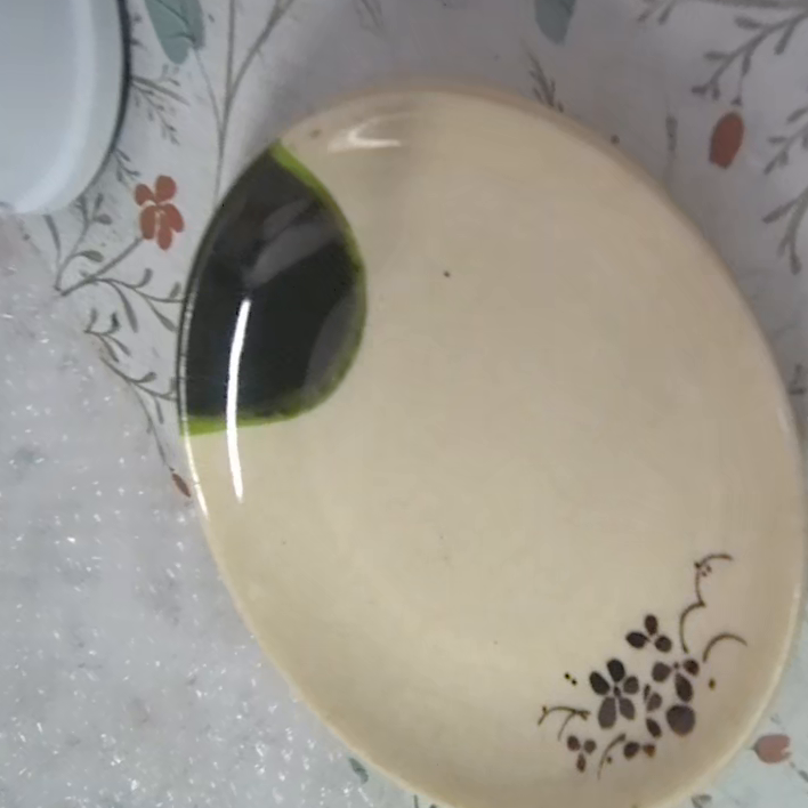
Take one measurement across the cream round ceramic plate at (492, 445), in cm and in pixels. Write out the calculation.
Real span ≈ 14.7 cm
Edge pixels: (314, 115), (671, 798)
Span in pixels = sqrt((671 - 314)^2 + (798 - 115)^2) = 771 px
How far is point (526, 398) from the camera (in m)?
0.165
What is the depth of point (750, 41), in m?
0.131
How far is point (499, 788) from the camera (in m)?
0.181
